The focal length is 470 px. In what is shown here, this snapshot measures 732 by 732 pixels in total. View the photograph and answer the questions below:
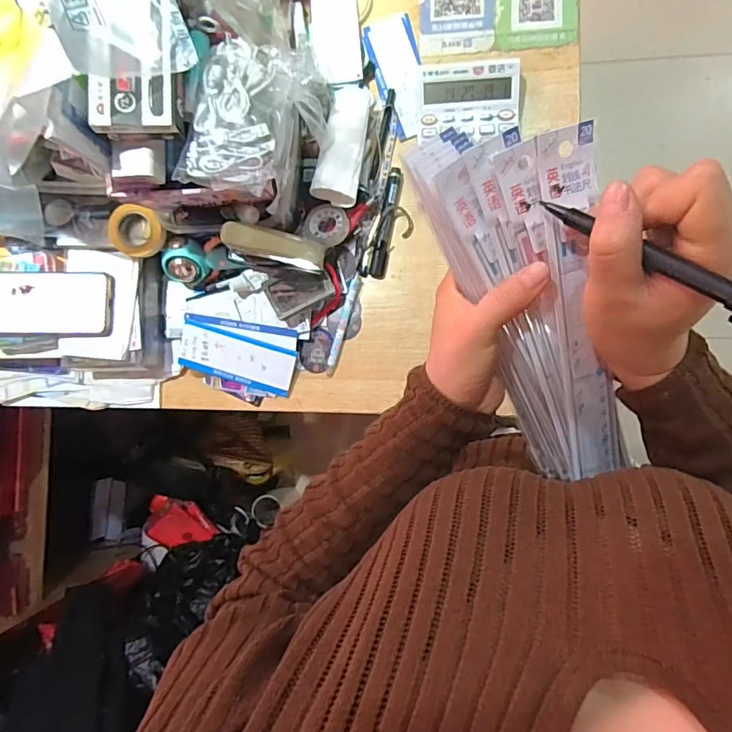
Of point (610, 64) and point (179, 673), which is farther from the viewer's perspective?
point (610, 64)

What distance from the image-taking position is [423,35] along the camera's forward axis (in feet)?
1.944

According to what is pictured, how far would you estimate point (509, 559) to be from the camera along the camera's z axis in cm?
21.6

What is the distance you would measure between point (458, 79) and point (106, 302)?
1.626 ft

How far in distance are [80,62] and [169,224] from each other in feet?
0.594

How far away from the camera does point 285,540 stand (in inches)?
13.08

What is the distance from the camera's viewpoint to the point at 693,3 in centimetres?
131.3

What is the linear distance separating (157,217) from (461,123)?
37.7 centimetres

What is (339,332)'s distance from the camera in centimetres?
59.8

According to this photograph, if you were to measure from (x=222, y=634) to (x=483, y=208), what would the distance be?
27.7 centimetres

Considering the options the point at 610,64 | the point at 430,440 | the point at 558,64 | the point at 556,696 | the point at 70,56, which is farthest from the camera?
the point at 610,64

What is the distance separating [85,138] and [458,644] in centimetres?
47.9

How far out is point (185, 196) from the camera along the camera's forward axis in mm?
487

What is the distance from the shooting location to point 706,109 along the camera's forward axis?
4.266ft

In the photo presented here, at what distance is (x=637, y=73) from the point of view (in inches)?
52.92

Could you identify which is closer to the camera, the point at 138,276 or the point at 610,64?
the point at 138,276

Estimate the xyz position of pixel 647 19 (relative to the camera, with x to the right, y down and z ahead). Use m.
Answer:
(0.836, -1.028, 1.336)

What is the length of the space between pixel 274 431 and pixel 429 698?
126.4cm

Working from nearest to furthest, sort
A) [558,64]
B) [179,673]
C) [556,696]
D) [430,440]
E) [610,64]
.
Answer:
[556,696] < [179,673] < [430,440] < [558,64] < [610,64]

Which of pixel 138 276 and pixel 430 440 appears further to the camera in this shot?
pixel 138 276

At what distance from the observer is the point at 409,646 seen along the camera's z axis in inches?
7.58

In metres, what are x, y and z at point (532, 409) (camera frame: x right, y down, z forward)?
(0.116, 0.030, 0.324)

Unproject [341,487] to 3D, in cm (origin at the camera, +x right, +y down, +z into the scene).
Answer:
(-1.6, 8.1, 32.3)
